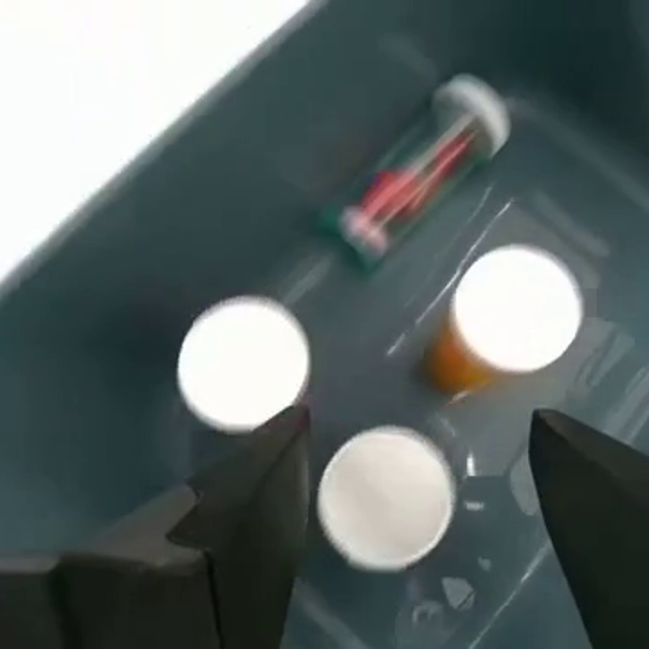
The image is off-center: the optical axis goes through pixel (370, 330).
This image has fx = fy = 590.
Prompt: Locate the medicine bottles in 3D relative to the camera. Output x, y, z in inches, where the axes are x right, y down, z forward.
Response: (0.1, 1.3, 4.4)

